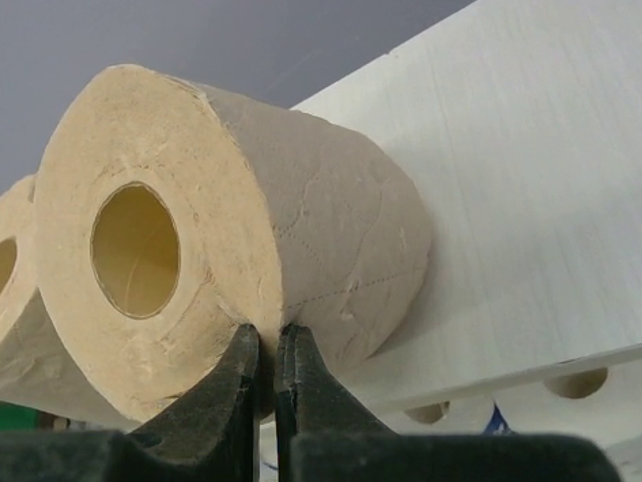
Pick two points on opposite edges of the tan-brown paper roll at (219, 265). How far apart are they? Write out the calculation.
Actual size ~ 13.4 cm
Edges: (39, 214), (401, 318)
Size in pixels = sqrt((401 - 39)**2 + (318 - 214)**2) = 377 px
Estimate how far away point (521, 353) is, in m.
0.200
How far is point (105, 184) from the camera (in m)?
0.154
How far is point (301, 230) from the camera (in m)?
0.141
